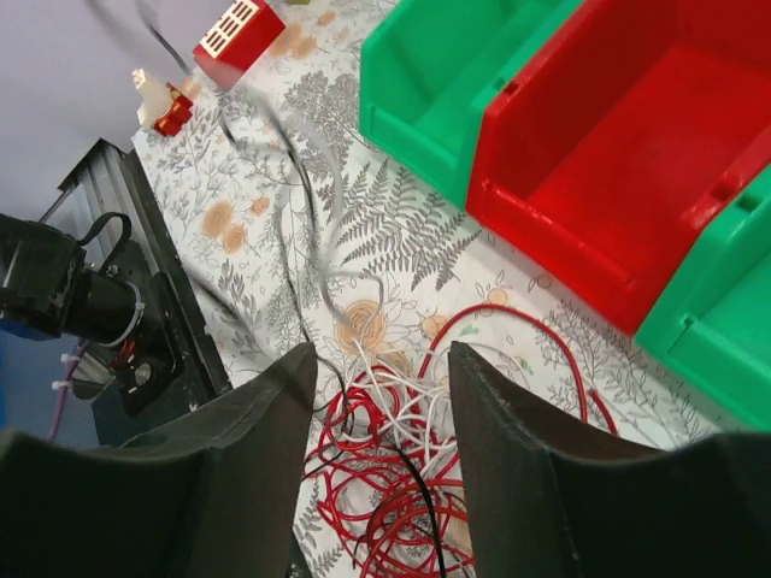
Relative to the TCP, is the green tray seen at (440, 59) off to the right? Reply YES or NO.
Answer: YES.
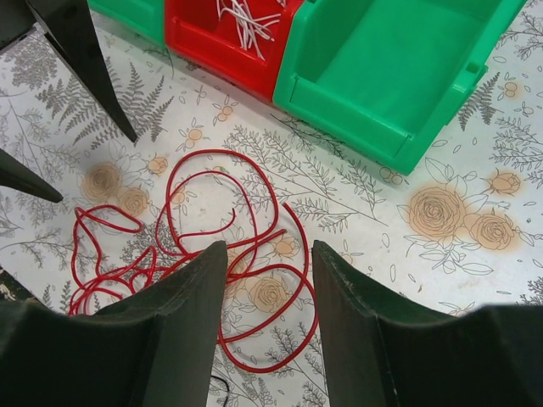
Relative to the TCP, is the red bin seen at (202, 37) off to the right? Reply YES or NO.
Answer: NO.
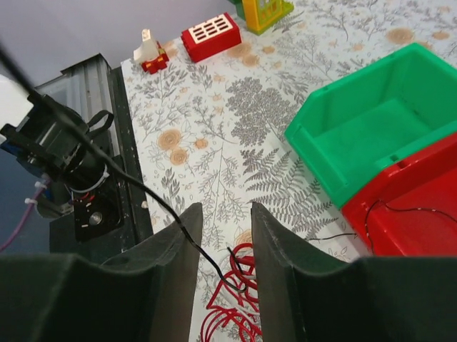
Relative to the TCP, is the red block seen at (216, 35) off to the right? Reply YES or NO.
Answer: NO.
